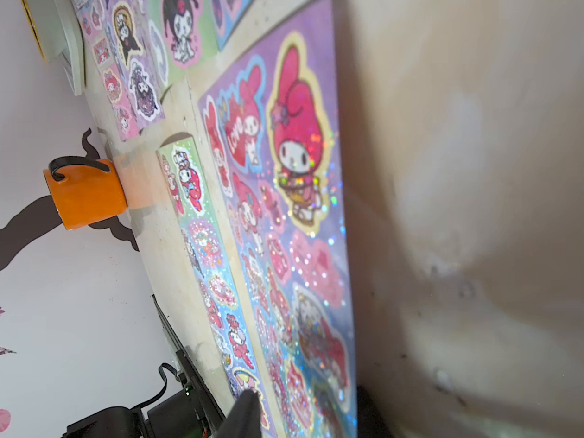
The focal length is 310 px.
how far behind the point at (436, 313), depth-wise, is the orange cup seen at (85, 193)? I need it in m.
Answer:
0.397 meters
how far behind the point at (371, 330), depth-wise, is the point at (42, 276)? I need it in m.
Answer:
0.495 meters
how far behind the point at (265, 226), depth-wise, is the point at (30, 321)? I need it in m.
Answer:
0.470 meters
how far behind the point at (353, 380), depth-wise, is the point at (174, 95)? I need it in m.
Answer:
0.070 meters
